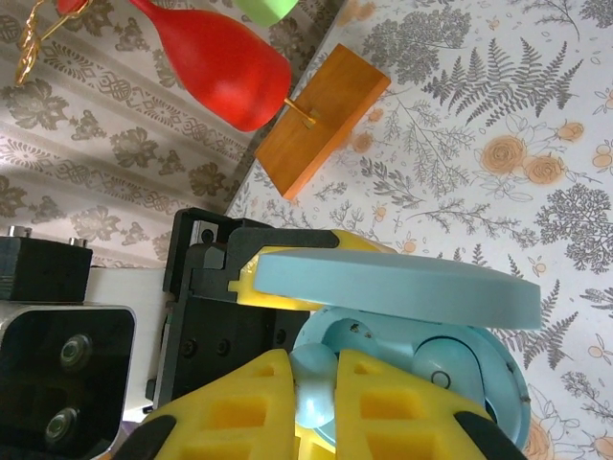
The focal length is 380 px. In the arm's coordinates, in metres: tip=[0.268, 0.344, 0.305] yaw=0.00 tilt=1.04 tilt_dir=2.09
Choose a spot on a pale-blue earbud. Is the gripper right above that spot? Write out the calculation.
Pale-blue earbud: pixel (314, 379)
Where the gripper would land: (542, 381)
Offset right in the image ≈ 0.007 m (measured in the arm's xy plane; from this camera angle, the point appears left of the landing spot)
Offset up in the image ≈ -0.002 m
Image right, in the arm's axes = (cos(yaw), sin(yaw)) = (cos(0.00), sin(0.00)) = (1.000, 0.000)
Image up, in the arm's axes = (-sin(yaw), cos(yaw)) = (0.000, 1.000)
Move = offset right × image right + offset up × image up = 0.007 × (1.000, 0.000) + (-0.002) × (0.000, 1.000) = (0.007, -0.002) m
New position = tip + move = (0.268, 0.344) + (0.007, -0.002) = (0.275, 0.342) m
Distance to move = √(0.007² + (-0.002)²) = 0.007 m
Lined up (within 0.02 m)? 0.007 < 0.02, so yes
